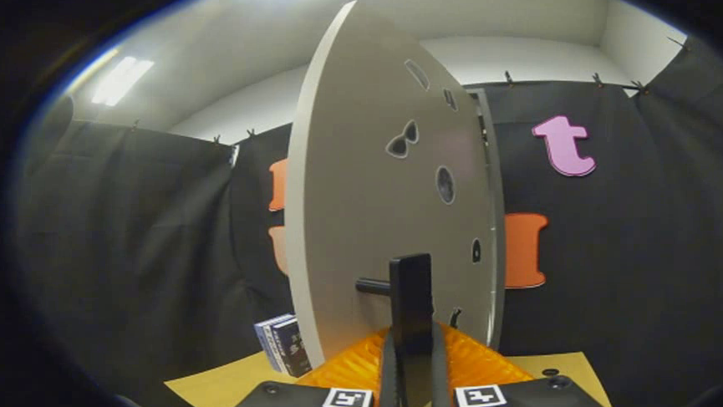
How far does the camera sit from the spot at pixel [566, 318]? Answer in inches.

26.4 in.

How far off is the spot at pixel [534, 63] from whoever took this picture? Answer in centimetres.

The spot at pixel [534, 63] sits about 127.5 cm away.

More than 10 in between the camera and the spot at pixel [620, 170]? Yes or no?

Yes.

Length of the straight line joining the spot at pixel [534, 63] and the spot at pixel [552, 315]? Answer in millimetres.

Around 1674 mm.

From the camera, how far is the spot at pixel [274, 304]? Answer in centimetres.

Around 125.2 cm.

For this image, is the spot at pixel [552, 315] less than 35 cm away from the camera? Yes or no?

No.

